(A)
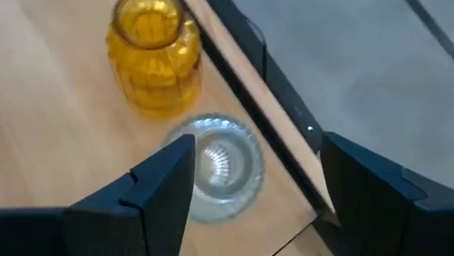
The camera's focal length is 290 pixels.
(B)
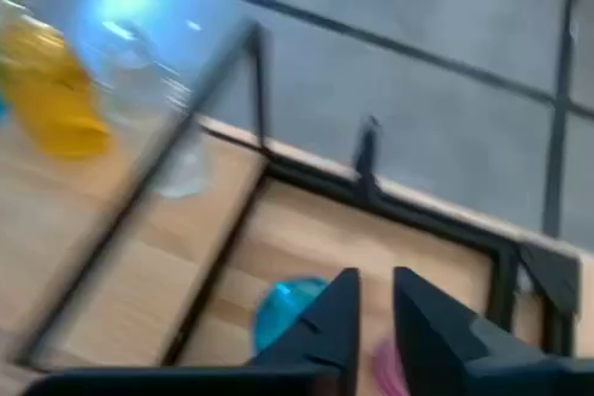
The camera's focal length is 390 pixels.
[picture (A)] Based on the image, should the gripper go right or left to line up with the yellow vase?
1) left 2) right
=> 1) left
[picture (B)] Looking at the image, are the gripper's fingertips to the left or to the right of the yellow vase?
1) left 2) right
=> 2) right
